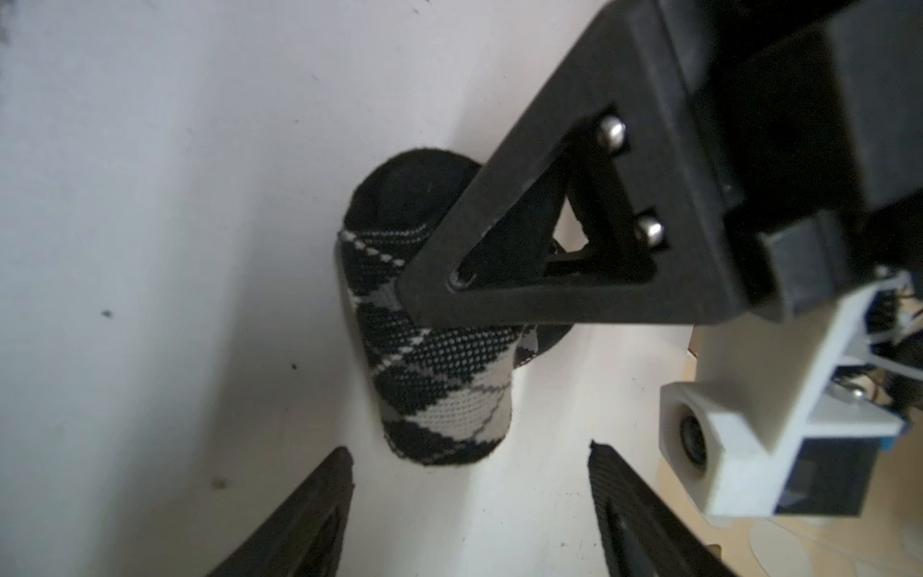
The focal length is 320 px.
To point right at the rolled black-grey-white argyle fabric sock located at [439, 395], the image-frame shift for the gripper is up.
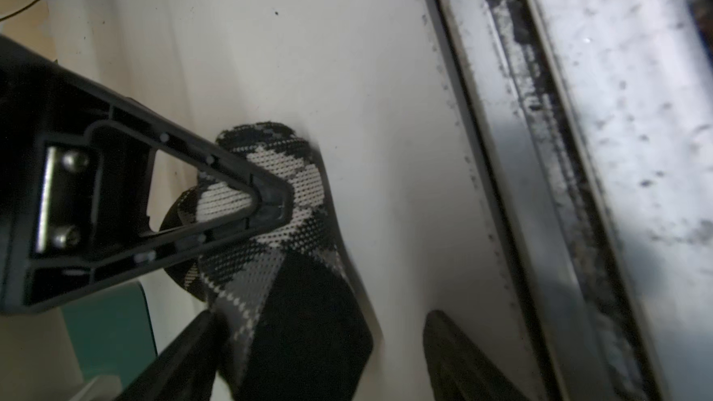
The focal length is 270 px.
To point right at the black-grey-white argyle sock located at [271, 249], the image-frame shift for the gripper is up.
